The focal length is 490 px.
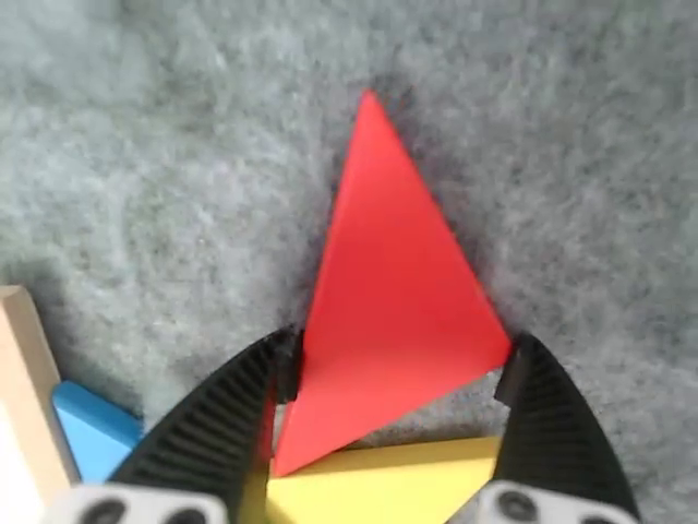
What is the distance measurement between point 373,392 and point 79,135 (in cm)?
8.3

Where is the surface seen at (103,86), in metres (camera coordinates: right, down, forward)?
(-0.047, -0.033, 0.098)

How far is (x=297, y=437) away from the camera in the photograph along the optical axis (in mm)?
119

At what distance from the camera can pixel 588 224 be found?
4.11 inches

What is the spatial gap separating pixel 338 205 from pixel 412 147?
19mm

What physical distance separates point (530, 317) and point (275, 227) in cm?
6.1

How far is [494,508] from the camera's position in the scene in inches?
2.84

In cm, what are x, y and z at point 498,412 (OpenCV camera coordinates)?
(3.9, 3.9, 12.4)

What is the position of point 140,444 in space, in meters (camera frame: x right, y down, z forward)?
(-0.034, 0.032, 0.083)

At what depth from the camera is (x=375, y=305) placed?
0.104m

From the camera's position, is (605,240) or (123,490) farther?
(605,240)

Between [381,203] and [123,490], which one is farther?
[381,203]

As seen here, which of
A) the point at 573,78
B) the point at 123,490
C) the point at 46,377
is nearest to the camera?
the point at 123,490

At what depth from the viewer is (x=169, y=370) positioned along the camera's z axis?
12.3cm

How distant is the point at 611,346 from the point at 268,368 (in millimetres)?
78

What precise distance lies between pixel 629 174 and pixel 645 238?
0.015 metres

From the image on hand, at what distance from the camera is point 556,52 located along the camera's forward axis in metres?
0.093

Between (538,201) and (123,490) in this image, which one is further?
(538,201)

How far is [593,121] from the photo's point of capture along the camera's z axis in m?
0.097

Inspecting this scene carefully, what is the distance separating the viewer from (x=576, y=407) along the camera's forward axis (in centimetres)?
9.3

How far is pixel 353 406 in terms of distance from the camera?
0.377ft

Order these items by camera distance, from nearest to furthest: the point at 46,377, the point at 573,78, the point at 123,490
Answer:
1. the point at 123,490
2. the point at 573,78
3. the point at 46,377

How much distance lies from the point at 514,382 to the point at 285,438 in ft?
0.181
